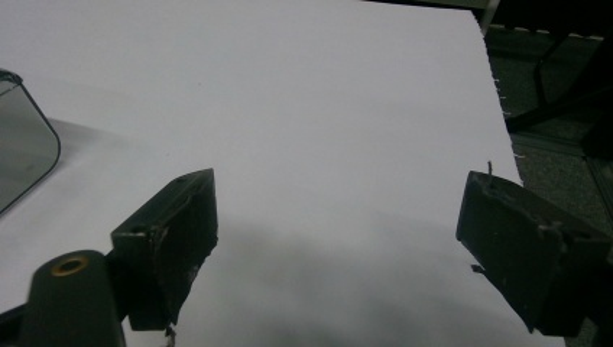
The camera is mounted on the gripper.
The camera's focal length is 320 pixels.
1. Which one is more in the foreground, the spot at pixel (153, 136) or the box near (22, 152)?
box near (22, 152)
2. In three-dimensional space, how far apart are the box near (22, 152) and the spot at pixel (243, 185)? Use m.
0.104
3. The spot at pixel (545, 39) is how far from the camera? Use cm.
200.1
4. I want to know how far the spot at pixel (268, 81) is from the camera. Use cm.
23.1
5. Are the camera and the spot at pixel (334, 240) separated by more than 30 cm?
No.
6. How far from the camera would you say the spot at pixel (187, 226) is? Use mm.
76
